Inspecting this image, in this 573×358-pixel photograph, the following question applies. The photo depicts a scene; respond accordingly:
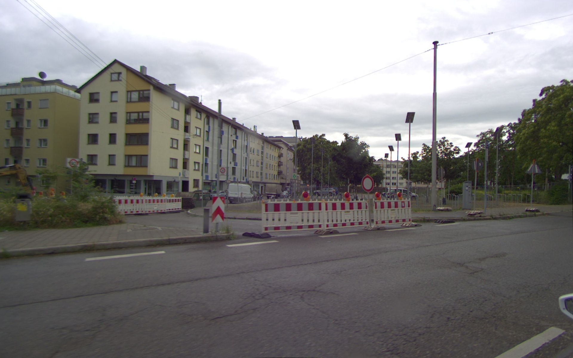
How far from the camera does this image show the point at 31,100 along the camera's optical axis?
4327 centimetres

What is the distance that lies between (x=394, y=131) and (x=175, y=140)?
31178 millimetres

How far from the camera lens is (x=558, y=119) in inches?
1059

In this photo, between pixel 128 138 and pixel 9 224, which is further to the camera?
pixel 128 138

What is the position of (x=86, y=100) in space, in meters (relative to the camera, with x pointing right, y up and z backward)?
(-27.86, 10.68, -40.55)

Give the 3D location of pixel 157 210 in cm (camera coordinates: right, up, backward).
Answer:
(-938, -200, -2093)

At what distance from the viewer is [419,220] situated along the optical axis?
1312cm

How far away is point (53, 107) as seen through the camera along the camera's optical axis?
42377 millimetres

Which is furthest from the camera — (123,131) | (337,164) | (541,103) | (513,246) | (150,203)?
(123,131)

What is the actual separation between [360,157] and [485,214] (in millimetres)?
8487

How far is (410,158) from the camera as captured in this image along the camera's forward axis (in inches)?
1459

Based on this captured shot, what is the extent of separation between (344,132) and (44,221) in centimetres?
1826

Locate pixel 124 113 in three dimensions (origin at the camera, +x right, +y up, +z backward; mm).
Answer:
(-21967, 8714, -39211)

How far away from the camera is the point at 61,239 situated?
753 centimetres

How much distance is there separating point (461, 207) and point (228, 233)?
14.5m

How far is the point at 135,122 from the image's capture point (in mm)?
38696

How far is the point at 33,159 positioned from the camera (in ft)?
141

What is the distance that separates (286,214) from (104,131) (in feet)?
119

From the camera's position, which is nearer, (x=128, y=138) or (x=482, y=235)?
(x=482, y=235)

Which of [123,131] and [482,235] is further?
[123,131]

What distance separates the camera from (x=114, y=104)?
1551 inches

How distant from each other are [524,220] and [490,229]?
4611 mm

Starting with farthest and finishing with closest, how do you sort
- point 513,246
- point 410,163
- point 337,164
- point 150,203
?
point 410,163 → point 337,164 → point 150,203 → point 513,246
